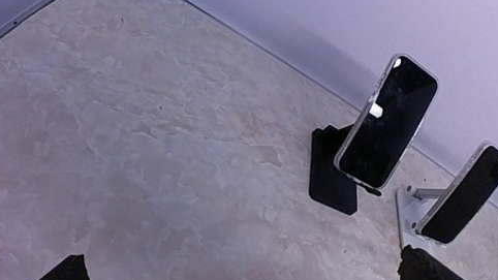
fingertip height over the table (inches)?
8.1in
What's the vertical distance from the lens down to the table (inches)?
11.7in
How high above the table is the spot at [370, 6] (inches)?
5.7in
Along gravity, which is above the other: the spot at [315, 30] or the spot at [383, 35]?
The spot at [383, 35]
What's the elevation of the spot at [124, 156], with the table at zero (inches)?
0.0in
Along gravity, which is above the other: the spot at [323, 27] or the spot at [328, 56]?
The spot at [323, 27]
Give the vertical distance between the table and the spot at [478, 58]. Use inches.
7.7in
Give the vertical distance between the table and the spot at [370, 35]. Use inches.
4.2in
